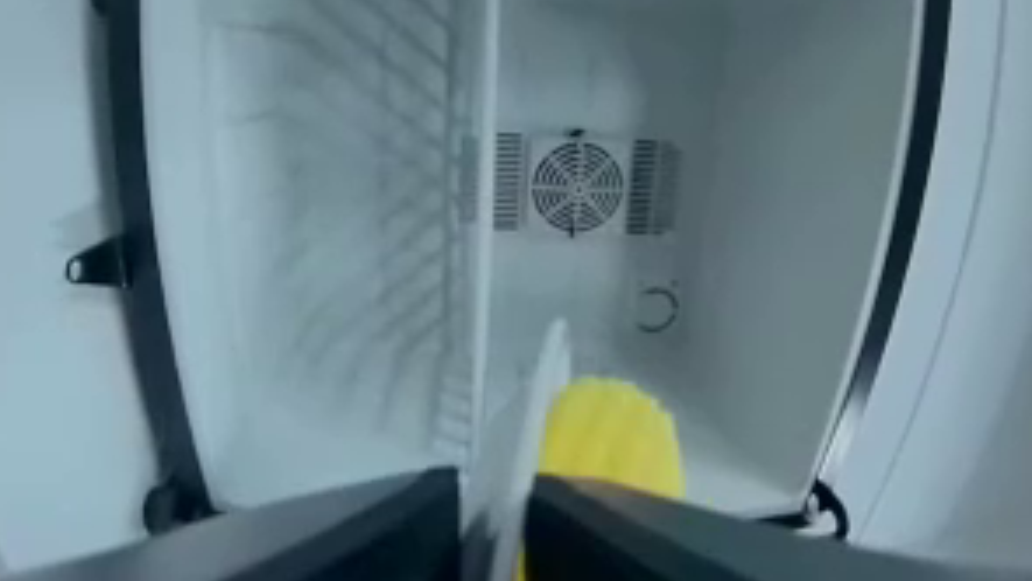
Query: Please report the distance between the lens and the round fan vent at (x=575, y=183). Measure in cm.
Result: 47.0 cm
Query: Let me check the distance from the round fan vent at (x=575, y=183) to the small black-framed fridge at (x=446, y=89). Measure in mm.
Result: 142 mm
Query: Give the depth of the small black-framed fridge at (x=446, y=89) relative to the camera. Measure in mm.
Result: 446 mm
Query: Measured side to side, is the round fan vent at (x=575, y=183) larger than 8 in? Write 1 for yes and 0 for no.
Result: 0
